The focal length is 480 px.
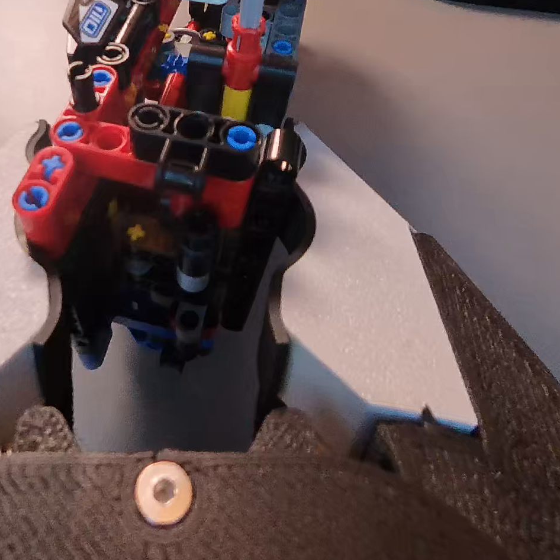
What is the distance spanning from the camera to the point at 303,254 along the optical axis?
9.0 cm

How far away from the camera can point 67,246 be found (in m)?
0.088

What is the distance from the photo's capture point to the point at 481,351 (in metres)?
0.083

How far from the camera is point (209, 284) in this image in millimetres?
110

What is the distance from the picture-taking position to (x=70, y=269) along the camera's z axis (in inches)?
3.64

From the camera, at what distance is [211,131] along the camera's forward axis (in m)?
0.085

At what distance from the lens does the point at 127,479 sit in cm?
5.5

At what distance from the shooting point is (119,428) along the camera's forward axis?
16.7 centimetres

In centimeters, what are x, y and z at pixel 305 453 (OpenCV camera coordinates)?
(0.2, 1.9, 6.6)

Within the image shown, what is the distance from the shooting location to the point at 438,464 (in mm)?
69

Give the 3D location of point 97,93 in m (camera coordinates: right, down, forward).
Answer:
(-0.038, -0.039, 0.089)

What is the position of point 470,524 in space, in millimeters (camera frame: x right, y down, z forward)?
(18, 24, 64)
